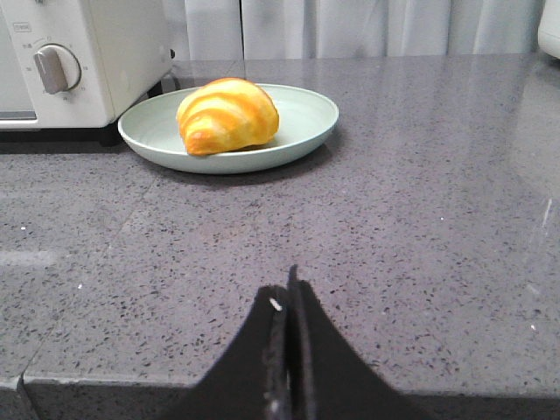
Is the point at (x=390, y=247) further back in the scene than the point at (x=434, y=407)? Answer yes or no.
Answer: yes
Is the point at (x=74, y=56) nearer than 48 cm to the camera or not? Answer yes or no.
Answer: yes
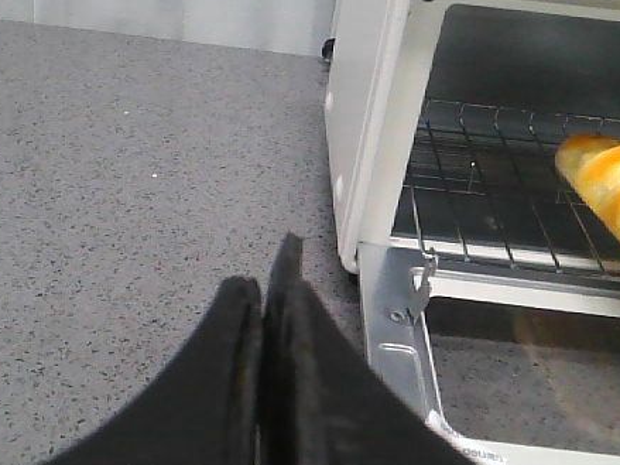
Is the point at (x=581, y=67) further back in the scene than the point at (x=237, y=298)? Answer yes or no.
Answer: yes
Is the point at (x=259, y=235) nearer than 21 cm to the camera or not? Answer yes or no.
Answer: no
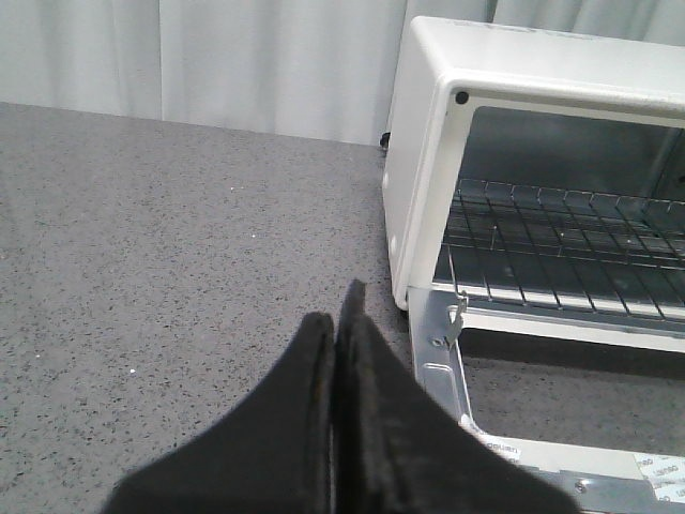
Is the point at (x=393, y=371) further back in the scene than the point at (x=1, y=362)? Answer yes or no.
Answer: no
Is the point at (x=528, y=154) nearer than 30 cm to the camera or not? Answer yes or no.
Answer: no
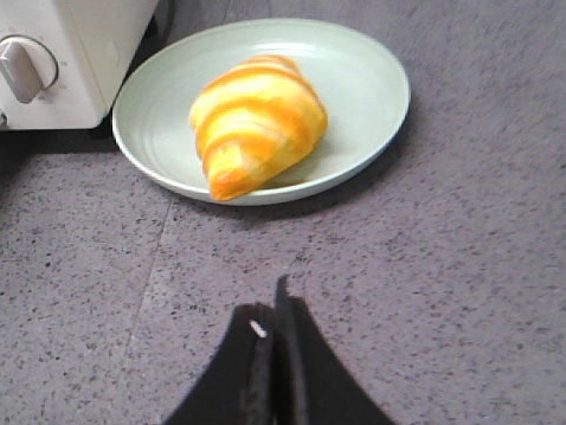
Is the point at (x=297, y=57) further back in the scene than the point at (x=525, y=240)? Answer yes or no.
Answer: yes
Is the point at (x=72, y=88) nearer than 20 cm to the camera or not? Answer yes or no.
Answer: no
